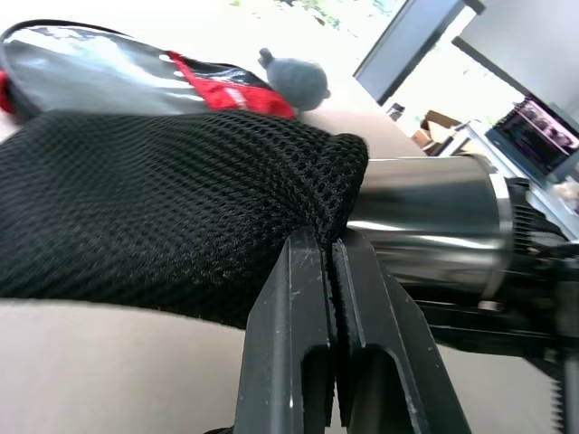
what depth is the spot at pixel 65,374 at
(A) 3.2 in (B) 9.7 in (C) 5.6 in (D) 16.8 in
C
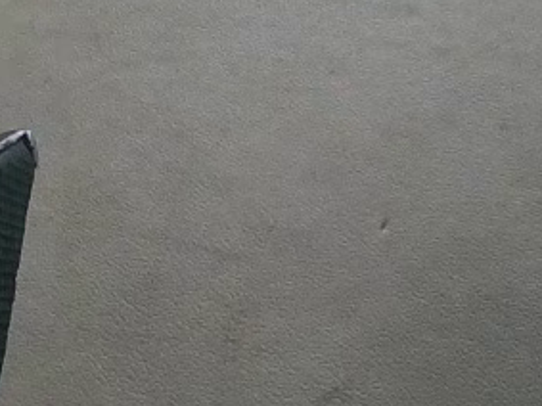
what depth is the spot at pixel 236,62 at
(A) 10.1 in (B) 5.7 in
B
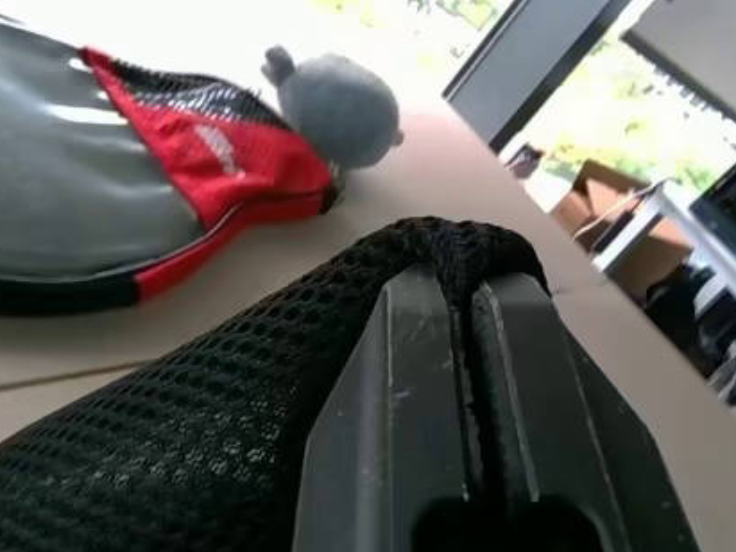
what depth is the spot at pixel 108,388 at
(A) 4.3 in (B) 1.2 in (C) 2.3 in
A
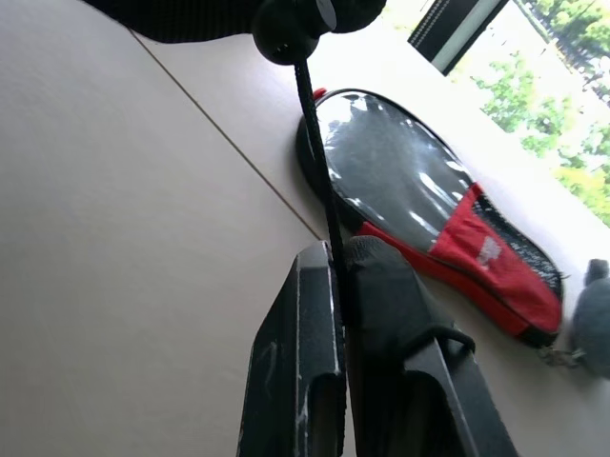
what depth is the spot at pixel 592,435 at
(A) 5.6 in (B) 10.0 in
B
